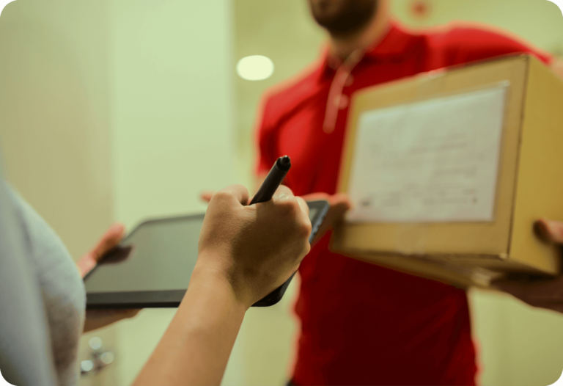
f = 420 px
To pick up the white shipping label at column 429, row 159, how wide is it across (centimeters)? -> 21.0 cm wide.
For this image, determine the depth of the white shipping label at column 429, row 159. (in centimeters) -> 51.8 cm.
